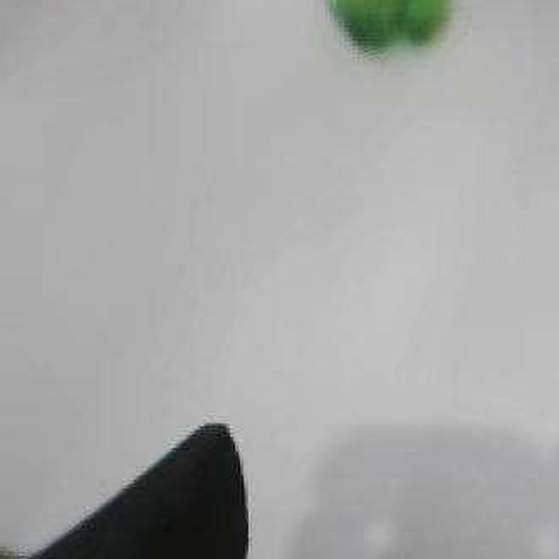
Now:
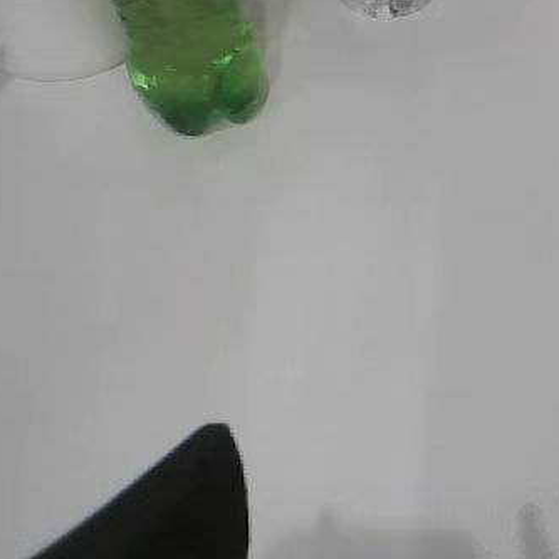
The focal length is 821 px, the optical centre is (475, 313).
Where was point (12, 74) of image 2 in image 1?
out of view
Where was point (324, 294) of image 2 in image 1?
[466, 236]
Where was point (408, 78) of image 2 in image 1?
out of view
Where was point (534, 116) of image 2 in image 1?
out of view
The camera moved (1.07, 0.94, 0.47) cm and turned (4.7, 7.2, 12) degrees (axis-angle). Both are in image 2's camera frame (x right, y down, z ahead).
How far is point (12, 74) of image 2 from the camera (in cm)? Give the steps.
Match in image 1: out of view, so can't triangulate
Estimated depth ≈ 38.3 cm
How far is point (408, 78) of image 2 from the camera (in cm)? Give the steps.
Match in image 1: out of view, so can't triangulate
Estimated depth ≈ 39.7 cm
